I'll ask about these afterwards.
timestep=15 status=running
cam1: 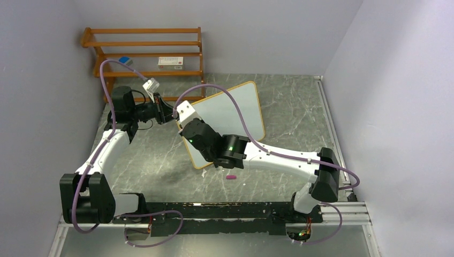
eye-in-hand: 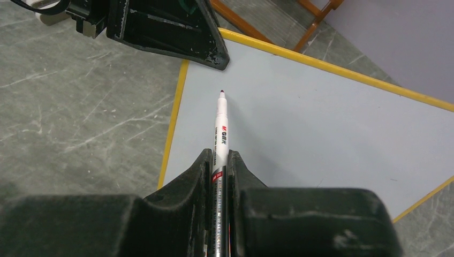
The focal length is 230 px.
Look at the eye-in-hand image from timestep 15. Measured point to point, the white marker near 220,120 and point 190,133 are 8.5 centimeters apart.
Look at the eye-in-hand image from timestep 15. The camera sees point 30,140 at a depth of 34.0 centimeters.
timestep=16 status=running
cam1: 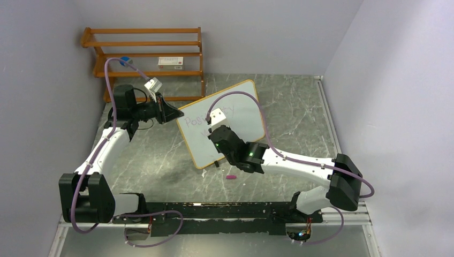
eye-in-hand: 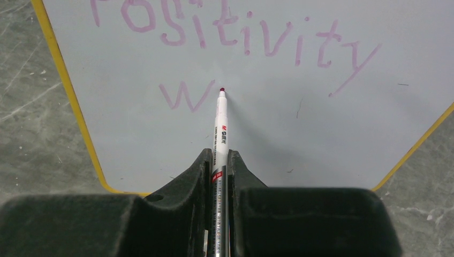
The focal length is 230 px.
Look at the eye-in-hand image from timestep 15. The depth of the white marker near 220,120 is 16.4 centimeters.
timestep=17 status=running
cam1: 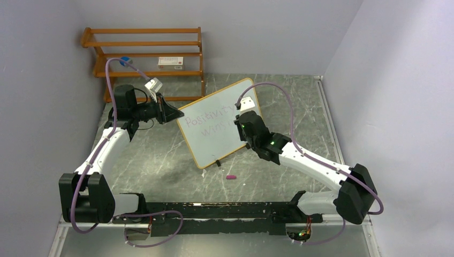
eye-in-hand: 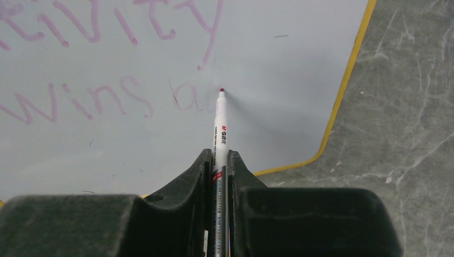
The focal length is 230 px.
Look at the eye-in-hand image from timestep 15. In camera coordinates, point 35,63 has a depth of 37.2 centimeters.
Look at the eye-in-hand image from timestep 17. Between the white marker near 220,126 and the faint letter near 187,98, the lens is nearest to the white marker.
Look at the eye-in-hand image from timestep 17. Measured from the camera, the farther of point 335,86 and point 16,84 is point 335,86.
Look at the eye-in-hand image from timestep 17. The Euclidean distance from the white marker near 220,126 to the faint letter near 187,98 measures 4.9 centimeters.
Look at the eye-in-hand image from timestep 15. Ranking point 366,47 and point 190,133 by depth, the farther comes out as point 366,47.
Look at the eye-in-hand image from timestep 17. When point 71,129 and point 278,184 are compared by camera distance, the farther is point 278,184.
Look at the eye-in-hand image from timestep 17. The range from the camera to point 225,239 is 10.2 centimeters.
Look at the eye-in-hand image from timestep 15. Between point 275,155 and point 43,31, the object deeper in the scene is point 43,31.
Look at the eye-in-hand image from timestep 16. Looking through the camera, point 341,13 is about 15.3 centimeters away.
